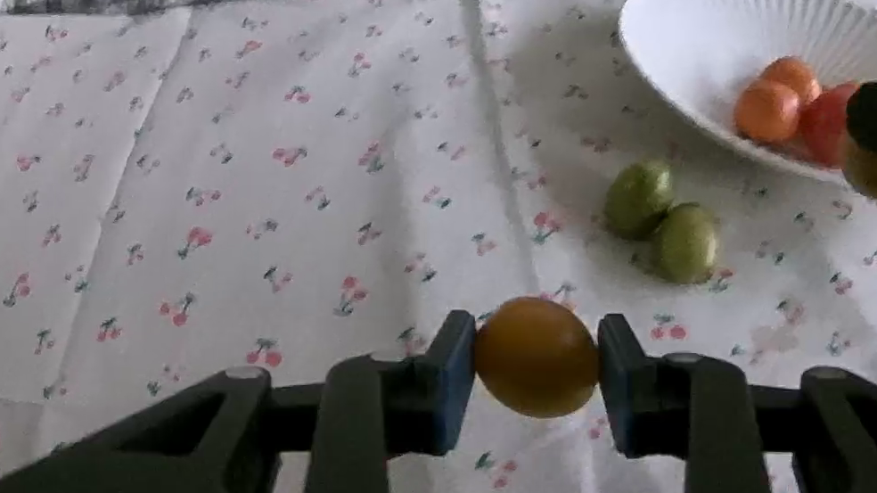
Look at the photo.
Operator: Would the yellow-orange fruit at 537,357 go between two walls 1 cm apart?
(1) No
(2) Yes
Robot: (1)
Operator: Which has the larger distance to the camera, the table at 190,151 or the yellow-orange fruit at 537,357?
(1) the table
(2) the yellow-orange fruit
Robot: (1)
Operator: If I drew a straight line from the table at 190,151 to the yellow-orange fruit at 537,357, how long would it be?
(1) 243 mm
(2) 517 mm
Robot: (1)
